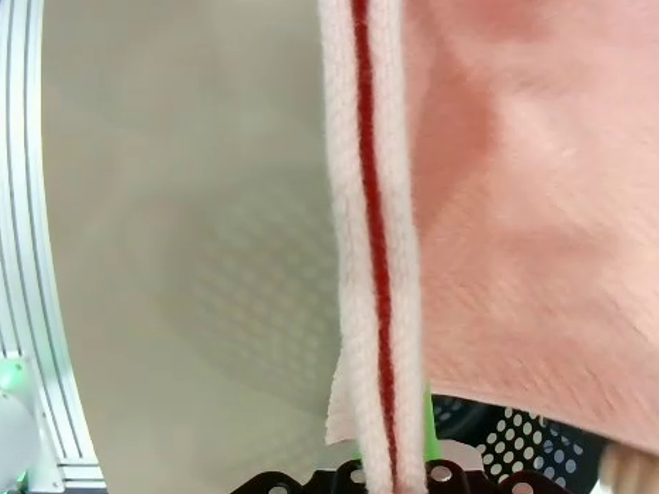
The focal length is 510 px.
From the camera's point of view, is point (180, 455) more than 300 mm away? yes
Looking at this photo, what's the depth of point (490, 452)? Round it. 57 cm
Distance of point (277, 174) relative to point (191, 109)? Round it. 12 cm
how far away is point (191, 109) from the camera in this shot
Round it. 51 cm
